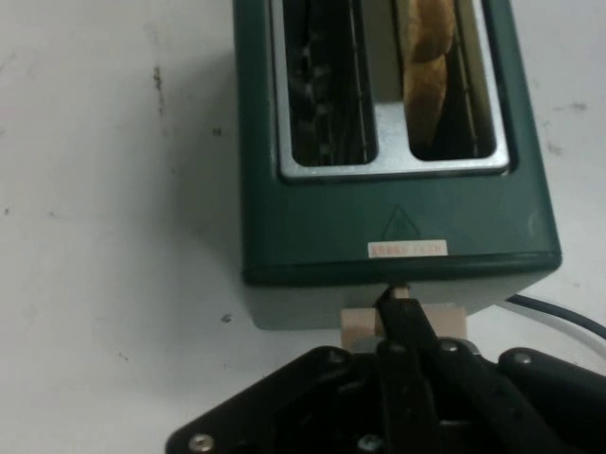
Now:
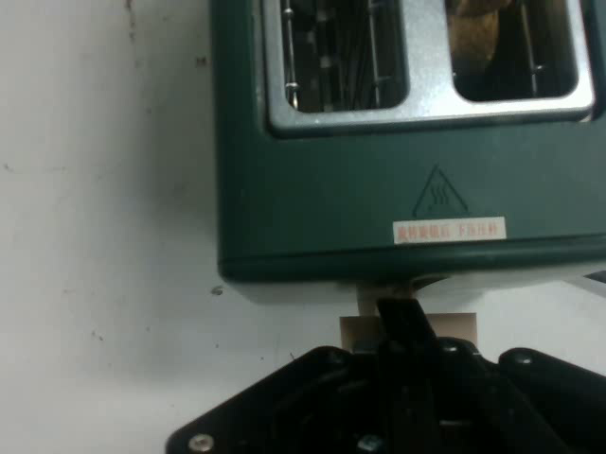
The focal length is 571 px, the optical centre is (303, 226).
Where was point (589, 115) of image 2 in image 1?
[506, 171]
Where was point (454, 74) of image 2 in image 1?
[410, 141]
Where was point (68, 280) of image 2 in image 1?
[100, 310]
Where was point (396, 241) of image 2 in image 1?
[370, 256]
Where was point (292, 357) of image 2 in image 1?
hidden
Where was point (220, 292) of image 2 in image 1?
[229, 320]
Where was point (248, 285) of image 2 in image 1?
[263, 289]
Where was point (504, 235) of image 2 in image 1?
[446, 253]
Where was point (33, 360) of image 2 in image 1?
[67, 378]
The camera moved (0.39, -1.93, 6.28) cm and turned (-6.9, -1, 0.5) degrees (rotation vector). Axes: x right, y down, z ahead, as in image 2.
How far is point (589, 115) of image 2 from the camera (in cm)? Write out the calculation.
In image 1: (506, 171)
Lens distortion: small
With the camera's turn undone = (506, 171) rotated by (6.9, 1, -0.5) degrees = (521, 98)
Disparity in x = 521 - 589 = -68 px
Pixels from centre = 521 - 303 = 218 px
Depth = (focal length × move right - pixels from centre × move ahead) / disparity = (571 × 0.39 - 218 × 6.28) / (-68) = (222.69 - 1369.04) / (-68) = -1146.35 / (-68) = 16.9 cm
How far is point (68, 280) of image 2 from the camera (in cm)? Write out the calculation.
In image 1: (100, 310)
Lens distortion: small
With the camera's turn undone = (100, 310) rotated by (6.9, 1, -0.5) degrees = (114, 242)
Disparity in x = 114 - 68 = 46 px
Pixels from centre = 114 - 303 = -189 px
Depth = (focal length × move right - pixels from centre × move ahead) / disparity = (571 × 0.39 - (-189) × 6.28) / 46 = (222.69 - (-1186.92)) / 46 = 1409.61 / 46 = 30.6 cm
